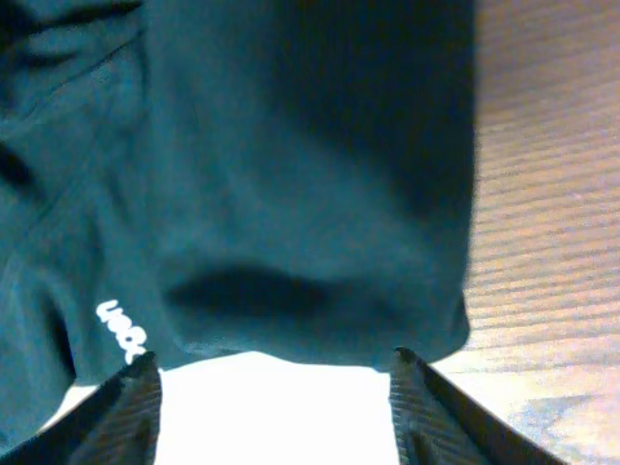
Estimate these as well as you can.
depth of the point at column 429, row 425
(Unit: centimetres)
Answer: 7.5
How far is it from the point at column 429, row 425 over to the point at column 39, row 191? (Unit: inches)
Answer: 6.4
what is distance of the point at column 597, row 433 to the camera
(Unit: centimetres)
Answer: 20.2
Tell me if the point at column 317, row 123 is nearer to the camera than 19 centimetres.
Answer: Yes
